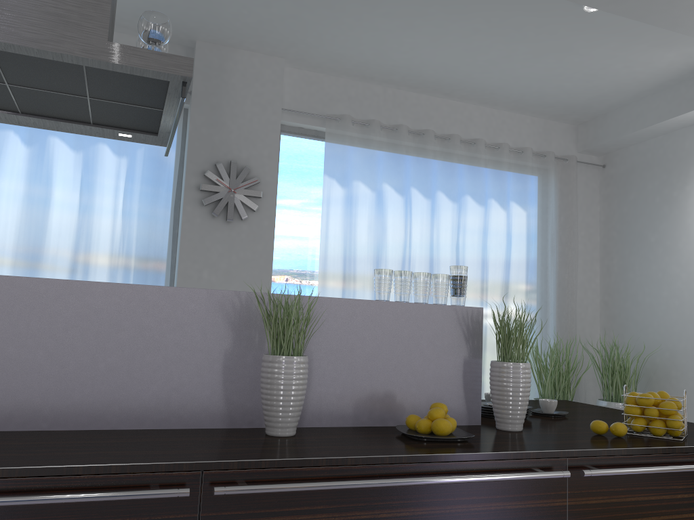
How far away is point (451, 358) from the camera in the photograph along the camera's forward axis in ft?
7.43

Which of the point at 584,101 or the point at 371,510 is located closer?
the point at 371,510

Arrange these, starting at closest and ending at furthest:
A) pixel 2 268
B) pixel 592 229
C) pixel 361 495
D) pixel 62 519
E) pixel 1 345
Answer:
1. pixel 62 519
2. pixel 361 495
3. pixel 1 345
4. pixel 2 268
5. pixel 592 229

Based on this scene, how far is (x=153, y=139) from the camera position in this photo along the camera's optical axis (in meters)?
2.81

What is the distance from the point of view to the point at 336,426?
2.08 meters

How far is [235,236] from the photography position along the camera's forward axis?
4.91 m

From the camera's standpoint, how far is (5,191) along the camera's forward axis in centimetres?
442

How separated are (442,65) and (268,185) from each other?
1.83 m

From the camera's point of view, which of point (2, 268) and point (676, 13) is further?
point (2, 268)

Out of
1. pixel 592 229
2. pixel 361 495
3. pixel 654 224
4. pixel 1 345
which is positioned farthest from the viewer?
pixel 592 229

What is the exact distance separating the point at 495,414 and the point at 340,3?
3.23m

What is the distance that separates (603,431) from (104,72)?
2177 mm

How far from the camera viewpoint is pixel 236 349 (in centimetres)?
198

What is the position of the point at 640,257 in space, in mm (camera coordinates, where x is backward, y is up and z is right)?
(-5927, 23, 2890)

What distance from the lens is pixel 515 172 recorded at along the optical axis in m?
6.09

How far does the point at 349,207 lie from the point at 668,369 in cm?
328

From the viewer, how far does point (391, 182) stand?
18.2 feet

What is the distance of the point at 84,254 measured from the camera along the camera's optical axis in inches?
180

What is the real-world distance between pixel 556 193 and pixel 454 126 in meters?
1.32

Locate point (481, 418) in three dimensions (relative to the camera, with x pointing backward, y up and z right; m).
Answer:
(-2.48, -0.65, 0.55)

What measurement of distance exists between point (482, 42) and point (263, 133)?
192 cm

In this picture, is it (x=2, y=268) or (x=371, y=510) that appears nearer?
(x=371, y=510)

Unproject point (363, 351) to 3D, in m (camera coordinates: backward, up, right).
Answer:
(-2.14, -0.33, 0.06)
